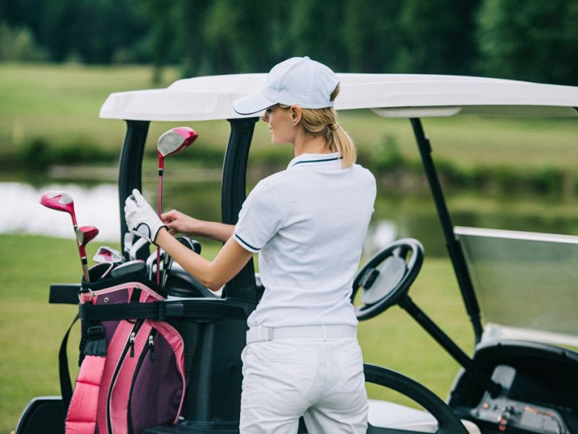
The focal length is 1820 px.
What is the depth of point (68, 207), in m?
4.516
